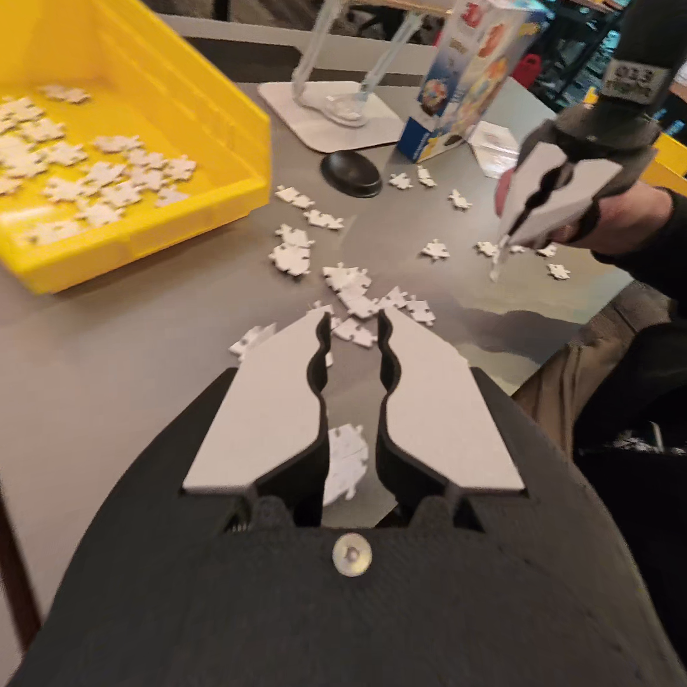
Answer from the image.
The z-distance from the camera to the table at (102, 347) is 246 millimeters.
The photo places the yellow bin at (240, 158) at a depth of 309 millimeters.
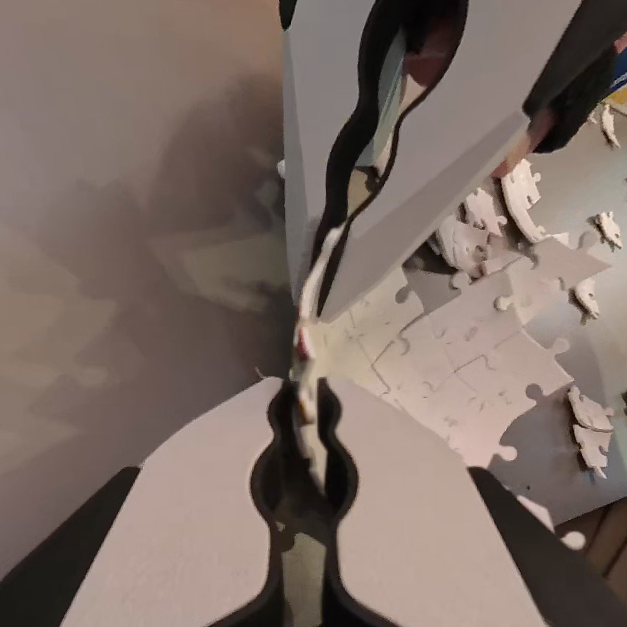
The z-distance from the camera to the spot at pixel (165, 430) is 125 millimeters.
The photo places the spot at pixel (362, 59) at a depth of 131 millimeters.
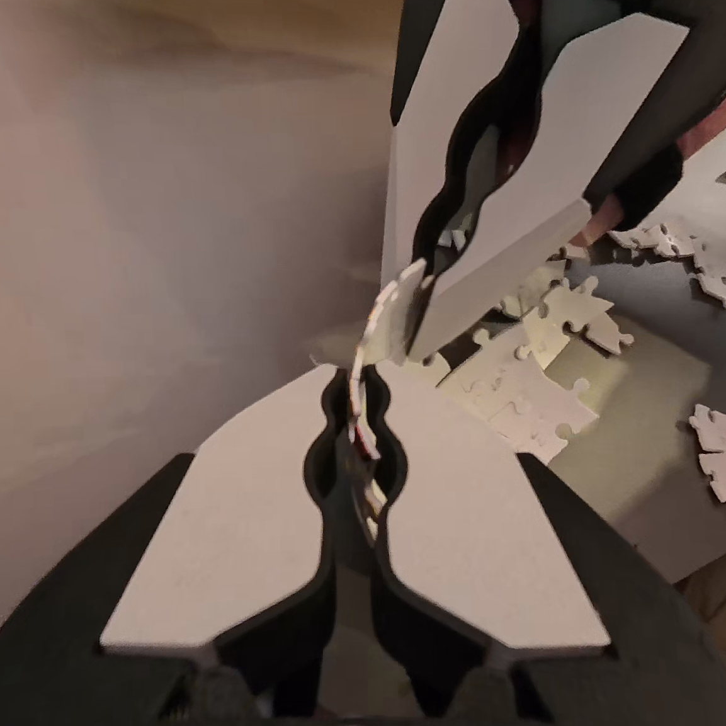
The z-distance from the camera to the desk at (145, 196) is 175 millimeters.
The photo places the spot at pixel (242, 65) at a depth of 212 millimeters.
